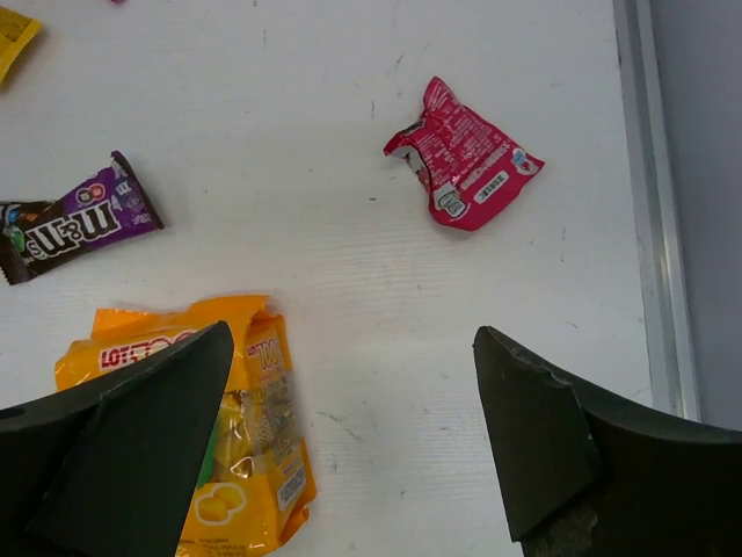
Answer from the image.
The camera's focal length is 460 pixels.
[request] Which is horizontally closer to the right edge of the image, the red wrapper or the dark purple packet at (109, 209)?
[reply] The red wrapper
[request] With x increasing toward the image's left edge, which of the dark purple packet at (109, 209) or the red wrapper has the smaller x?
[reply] The red wrapper
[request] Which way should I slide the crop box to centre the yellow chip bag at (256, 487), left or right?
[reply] Left
